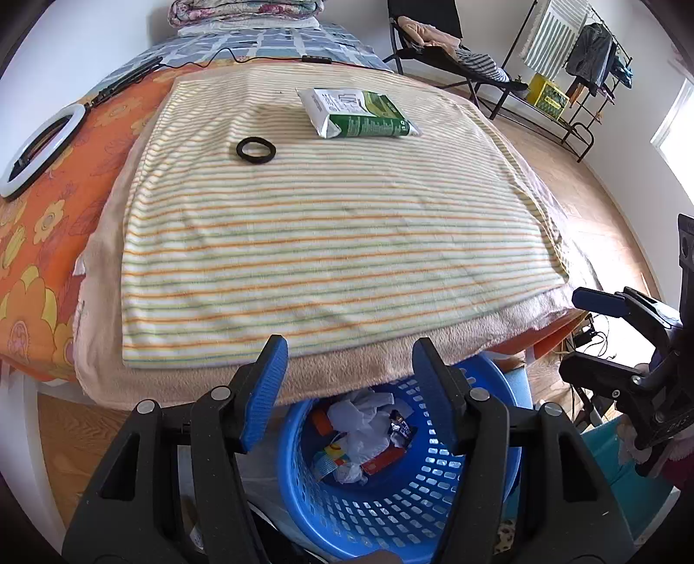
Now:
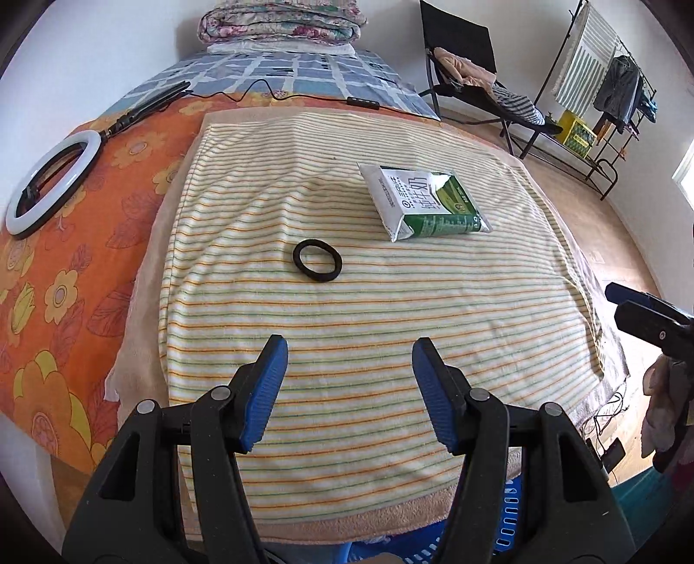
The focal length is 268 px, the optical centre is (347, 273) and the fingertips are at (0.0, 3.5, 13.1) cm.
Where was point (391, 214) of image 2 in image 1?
[319, 117]
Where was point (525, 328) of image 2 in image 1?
[460, 208]
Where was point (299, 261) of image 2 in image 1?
[241, 152]
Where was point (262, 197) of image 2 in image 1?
[217, 119]
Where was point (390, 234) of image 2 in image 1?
[319, 133]
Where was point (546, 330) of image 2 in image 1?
[487, 215]
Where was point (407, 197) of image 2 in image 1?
[336, 105]
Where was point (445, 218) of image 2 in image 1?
[370, 119]
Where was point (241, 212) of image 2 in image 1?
[200, 130]
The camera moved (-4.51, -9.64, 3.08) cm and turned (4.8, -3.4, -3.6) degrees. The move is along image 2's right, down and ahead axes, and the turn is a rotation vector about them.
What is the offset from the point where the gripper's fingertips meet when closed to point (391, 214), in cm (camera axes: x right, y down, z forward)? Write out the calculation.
Same point in image 1: (319, 117)
Lens distortion: too large to triangulate
Depth by eye ≈ 23.5 cm
Right of the camera ≈ 4.0 cm
Down from the camera ≈ -5.3 cm
From the fingertips = (right, down, depth) - fingertips = (4.0, -5.3, 23.5) - (0.0, 3.5, 13.1) = (4.0, -8.8, 10.4) cm
Between the fingers? no
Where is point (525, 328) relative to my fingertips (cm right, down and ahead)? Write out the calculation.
Same point in image 1: (460, 208)
Lens distortion: too large to triangulate
Depth by eye ≈ 23.1 cm
Right of the camera ≈ 18.5 cm
Down from the camera ≈ 5.7 cm
From the fingertips = (right, down, depth) - fingertips = (18.5, 5.7, 23.1) - (0.0, 3.5, 13.1) = (18.5, 2.2, 10.0) cm
Between the fingers? no
